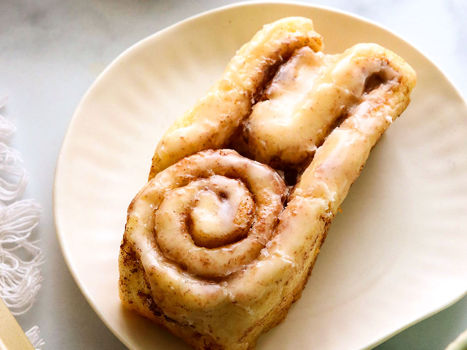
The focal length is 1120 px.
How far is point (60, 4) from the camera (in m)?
0.496
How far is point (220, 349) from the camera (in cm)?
39.6
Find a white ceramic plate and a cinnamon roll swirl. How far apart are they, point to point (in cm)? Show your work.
White ceramic plate: pixel (365, 245), depth ~ 43.2 cm
Cinnamon roll swirl: pixel (254, 186), depth ~ 40.2 cm
Difference across the image ~ 4.9 cm
Depth difference = 43.2 - 40.2 = 3.0 cm
Distance = sqrt(difference across the image**2 + depth difference**2) = sqrt(4.9**2 + 3.0**2) = 5.7 cm
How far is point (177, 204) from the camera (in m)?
0.394
